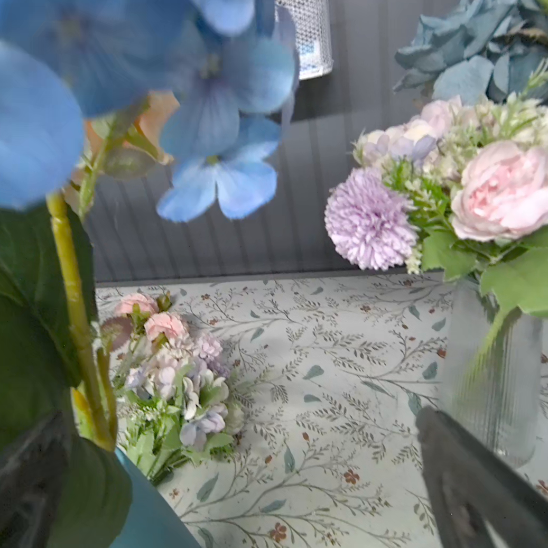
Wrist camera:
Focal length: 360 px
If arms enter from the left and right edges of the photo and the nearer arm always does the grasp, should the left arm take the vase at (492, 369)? no
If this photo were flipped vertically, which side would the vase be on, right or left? right
